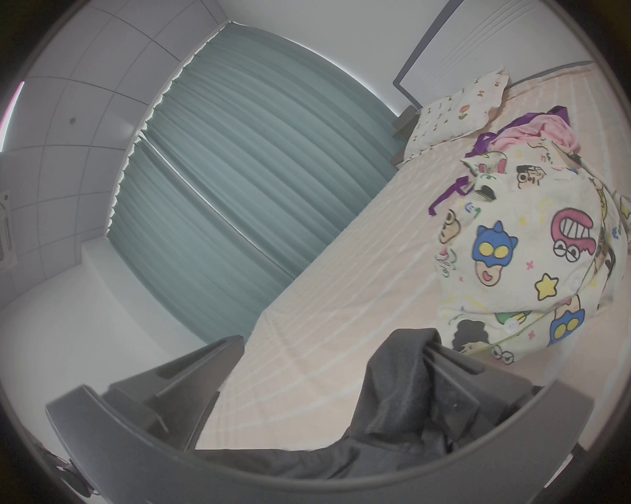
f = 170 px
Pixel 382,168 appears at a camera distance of 1300 millimeters.
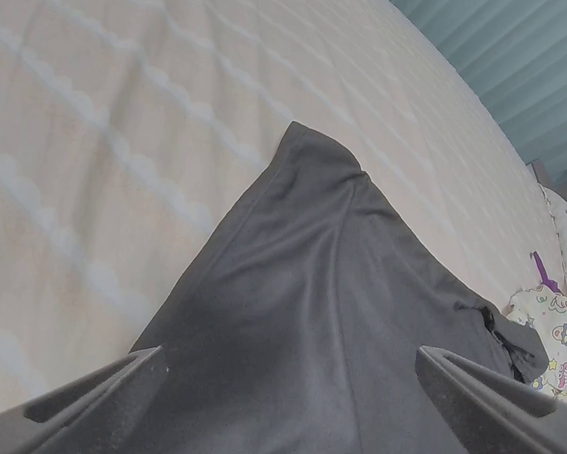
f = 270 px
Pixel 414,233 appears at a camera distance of 306 millimeters.
